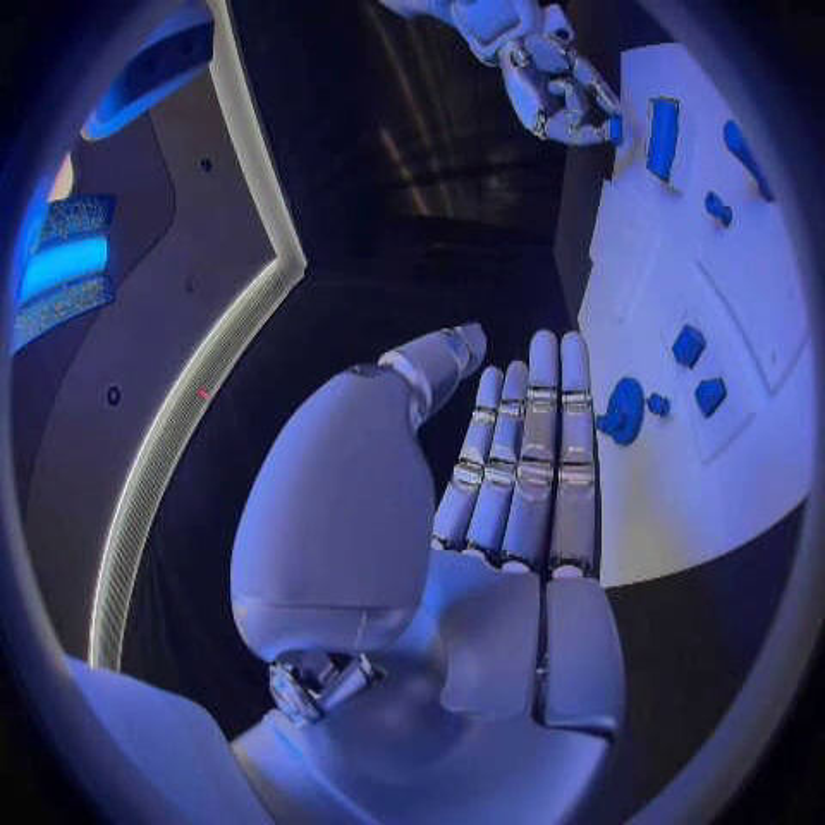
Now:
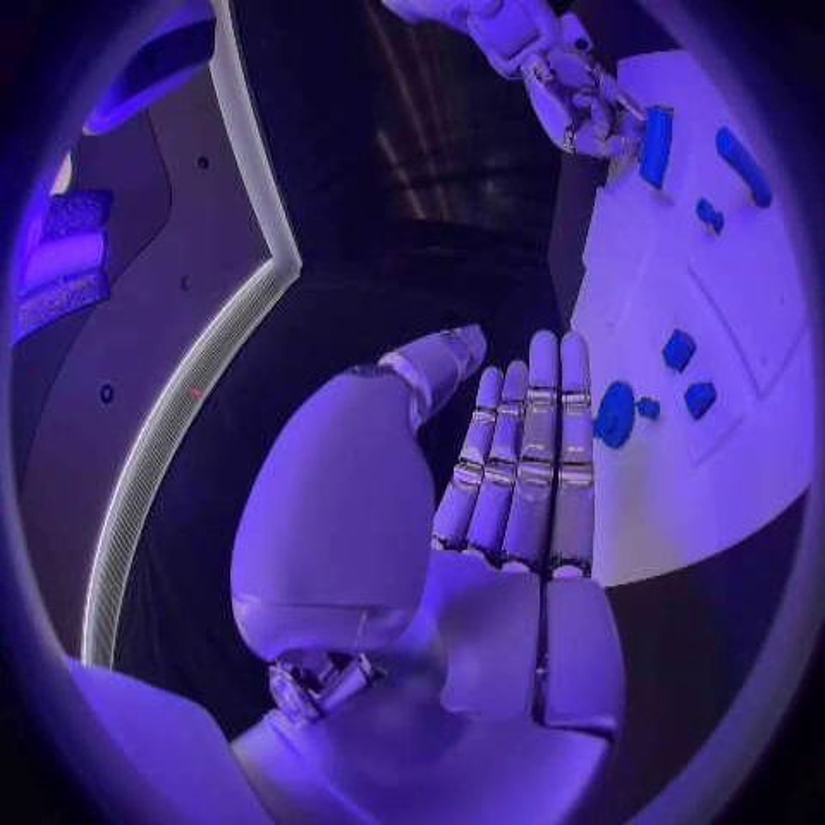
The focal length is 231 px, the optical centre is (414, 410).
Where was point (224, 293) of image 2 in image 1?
[229, 294]
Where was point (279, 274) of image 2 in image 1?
[284, 273]
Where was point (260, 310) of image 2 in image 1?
[265, 310]
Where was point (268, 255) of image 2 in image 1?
[273, 255]
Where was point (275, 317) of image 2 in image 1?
[281, 317]
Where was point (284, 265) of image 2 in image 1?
[289, 265]
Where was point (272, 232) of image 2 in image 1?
[276, 232]
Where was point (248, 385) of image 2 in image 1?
[254, 385]
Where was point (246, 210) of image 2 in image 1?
[250, 211]
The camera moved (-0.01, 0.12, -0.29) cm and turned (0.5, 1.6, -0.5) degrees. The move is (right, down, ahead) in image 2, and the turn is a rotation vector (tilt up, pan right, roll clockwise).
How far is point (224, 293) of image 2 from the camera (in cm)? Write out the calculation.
In image 1: (229, 294)
Lens distortion: too large to triangulate
Depth by eye ≈ 114.6 cm
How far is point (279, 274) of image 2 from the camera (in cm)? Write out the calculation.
In image 1: (284, 273)
Lens distortion: too large to triangulate
Depth by eye ≈ 146.8 cm
